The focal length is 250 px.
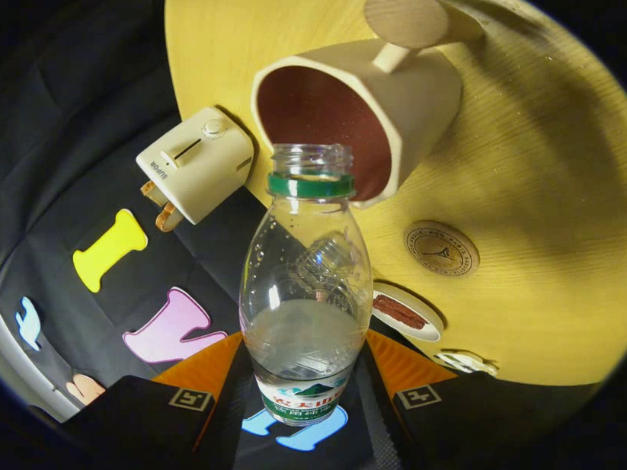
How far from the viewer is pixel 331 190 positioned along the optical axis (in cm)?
8.5

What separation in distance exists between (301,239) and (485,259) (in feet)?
0.736

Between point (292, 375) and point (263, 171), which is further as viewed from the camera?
point (263, 171)

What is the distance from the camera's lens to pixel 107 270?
0.605 m

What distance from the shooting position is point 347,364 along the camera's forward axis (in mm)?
105

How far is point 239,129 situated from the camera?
0.368m

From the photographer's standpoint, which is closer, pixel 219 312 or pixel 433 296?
pixel 433 296

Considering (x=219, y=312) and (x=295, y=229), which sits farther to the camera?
(x=219, y=312)

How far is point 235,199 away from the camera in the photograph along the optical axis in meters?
0.706

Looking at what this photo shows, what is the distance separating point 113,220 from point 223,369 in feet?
2.783

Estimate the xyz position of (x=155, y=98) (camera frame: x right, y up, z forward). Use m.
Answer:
(-0.618, 0.611, 0.686)

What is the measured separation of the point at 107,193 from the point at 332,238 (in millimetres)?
956

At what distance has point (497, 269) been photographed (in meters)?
0.210

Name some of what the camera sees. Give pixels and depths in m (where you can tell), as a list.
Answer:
- round wooden coaster (441, 249): 0.254 m
- cream cup (362, 115)
- small white dish (407, 314)
- cream appliance (196, 164): 0.338 m
- bottle (305, 282): 0.090 m

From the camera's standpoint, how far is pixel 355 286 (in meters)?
0.097

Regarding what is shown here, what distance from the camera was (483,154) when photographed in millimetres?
140

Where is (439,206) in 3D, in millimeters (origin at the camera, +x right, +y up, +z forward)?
(120, 31, 215)

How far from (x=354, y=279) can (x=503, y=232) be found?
17.4 cm
